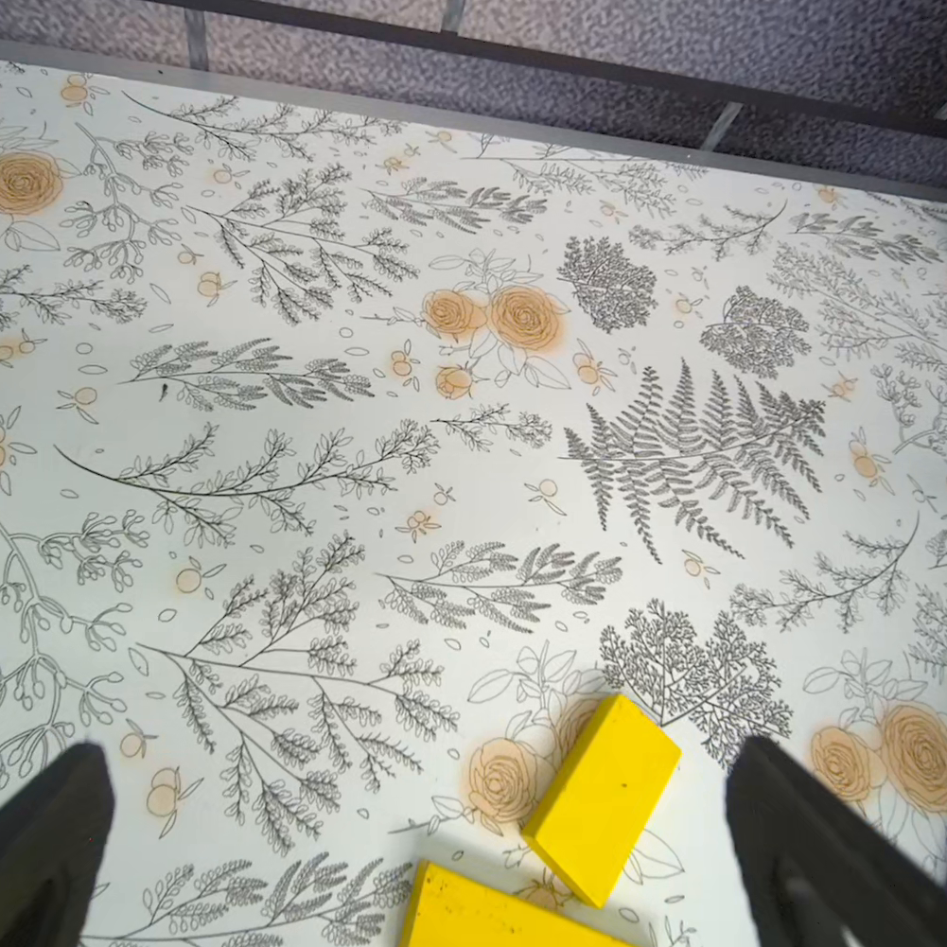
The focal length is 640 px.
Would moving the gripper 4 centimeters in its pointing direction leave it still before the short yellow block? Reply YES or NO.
YES
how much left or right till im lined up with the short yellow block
right by 7.0 centimeters
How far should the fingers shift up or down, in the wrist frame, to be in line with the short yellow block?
down by 13.3 centimeters
